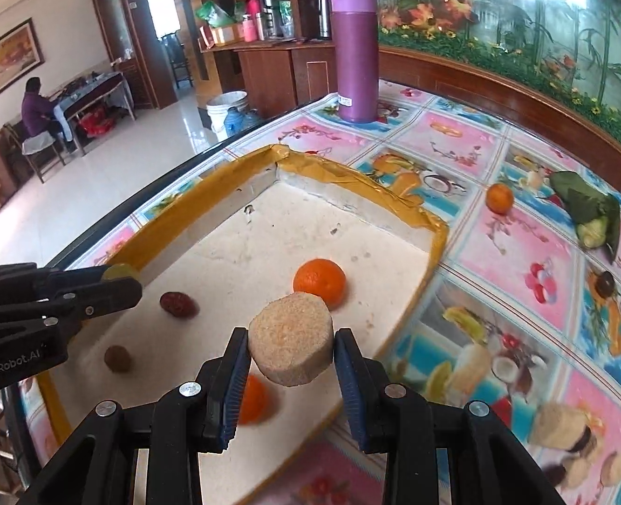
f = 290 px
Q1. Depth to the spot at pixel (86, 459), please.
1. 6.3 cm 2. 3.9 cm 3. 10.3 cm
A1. 2

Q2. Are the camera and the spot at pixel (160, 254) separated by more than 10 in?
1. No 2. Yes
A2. 1

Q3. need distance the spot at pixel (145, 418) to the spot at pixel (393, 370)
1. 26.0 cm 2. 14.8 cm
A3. 2

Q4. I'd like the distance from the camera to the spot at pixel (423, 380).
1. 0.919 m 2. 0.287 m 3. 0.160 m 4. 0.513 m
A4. 3

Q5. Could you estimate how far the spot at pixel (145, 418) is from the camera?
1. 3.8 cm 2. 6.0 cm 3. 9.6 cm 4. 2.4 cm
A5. 2

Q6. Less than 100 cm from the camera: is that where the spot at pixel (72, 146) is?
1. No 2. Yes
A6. 1

